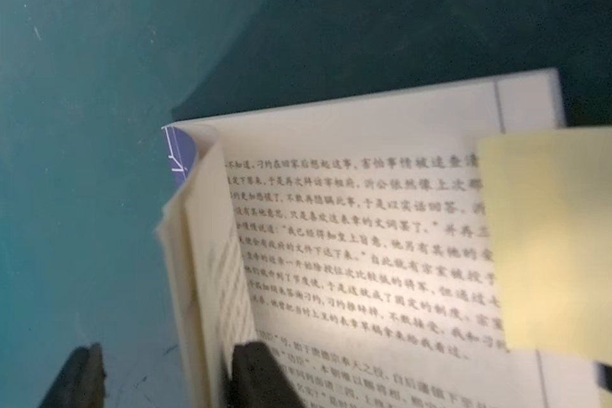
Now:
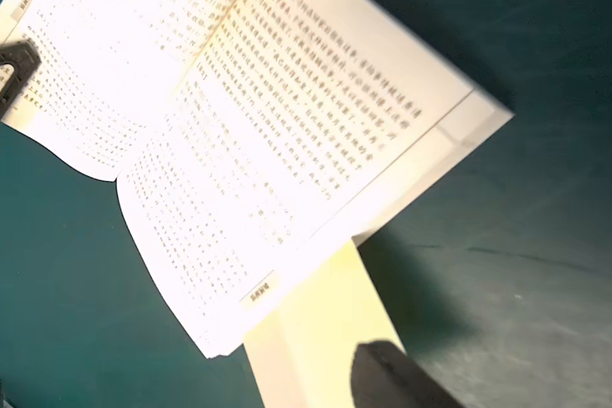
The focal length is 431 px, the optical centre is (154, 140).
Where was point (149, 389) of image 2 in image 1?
out of view
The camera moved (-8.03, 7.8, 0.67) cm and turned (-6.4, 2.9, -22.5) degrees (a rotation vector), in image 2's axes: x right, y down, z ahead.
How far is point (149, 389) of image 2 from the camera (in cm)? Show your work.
Same point in image 1: out of view, so can't triangulate
Estimated depth ≈ 29.5 cm
